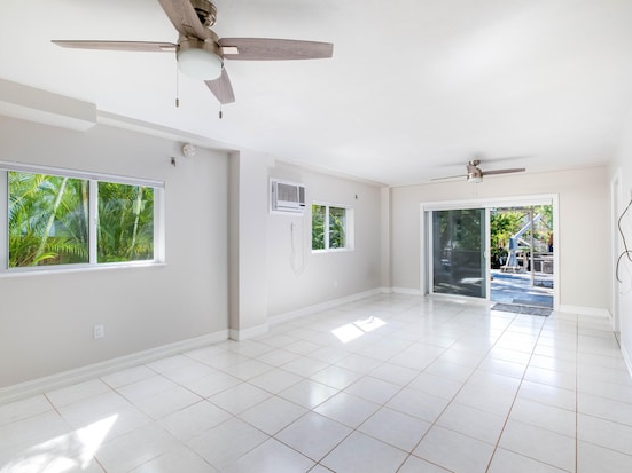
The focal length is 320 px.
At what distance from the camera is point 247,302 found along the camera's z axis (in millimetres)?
4366

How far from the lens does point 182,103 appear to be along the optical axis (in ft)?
9.30

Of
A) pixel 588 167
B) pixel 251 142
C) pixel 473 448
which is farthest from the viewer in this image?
pixel 588 167

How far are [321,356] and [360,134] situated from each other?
2535 millimetres

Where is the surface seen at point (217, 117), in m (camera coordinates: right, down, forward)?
(-0.94, -1.15, 3.16)

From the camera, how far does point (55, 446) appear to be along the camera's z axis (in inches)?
85.9

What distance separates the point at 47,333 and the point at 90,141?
1793 mm

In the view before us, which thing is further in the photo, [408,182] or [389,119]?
[408,182]

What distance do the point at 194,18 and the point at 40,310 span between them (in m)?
2.90

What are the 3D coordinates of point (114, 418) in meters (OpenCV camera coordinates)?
(-1.50, 1.36, 2.48)

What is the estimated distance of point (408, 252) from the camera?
281 inches

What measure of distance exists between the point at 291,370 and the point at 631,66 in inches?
143

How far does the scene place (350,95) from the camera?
102 inches

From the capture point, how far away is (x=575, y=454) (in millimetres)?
1943

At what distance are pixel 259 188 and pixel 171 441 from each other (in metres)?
3.09

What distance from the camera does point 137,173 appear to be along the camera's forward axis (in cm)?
352

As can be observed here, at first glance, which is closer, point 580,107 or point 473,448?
point 473,448

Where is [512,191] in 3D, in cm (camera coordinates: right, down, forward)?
(363, -83, 587)

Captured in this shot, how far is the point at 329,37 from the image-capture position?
1864mm

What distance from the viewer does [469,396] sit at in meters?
2.67

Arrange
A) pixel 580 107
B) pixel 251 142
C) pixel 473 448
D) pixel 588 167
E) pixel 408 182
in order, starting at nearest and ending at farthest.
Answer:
pixel 473 448 < pixel 580 107 < pixel 251 142 < pixel 588 167 < pixel 408 182

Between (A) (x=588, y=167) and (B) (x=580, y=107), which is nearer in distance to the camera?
(B) (x=580, y=107)

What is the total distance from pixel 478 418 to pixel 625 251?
2.32 metres
